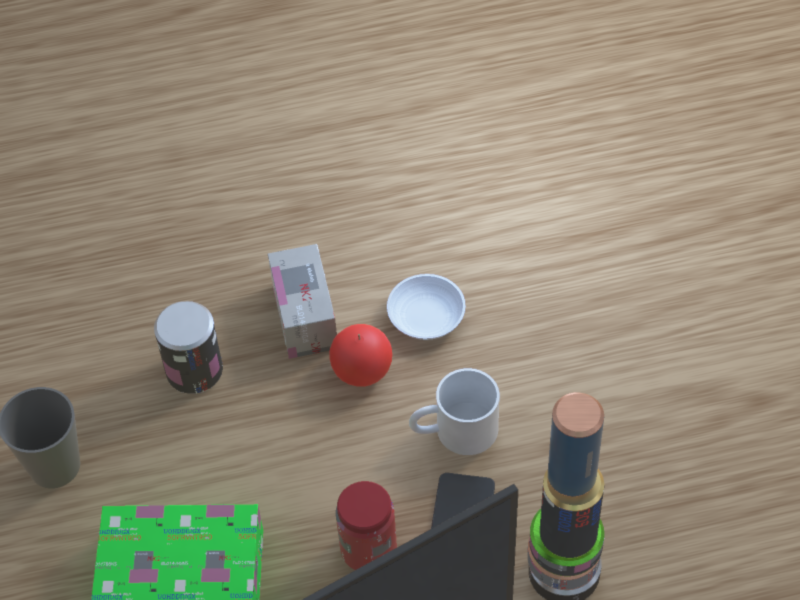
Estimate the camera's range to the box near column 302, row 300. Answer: Roughly 7.2 feet
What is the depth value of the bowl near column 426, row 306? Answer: Roughly 7.4 feet
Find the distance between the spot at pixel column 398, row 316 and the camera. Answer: Roughly 7.3 feet
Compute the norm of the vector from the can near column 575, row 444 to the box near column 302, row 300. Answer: Roughly 1.8 feet
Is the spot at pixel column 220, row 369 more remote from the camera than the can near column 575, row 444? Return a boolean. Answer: True
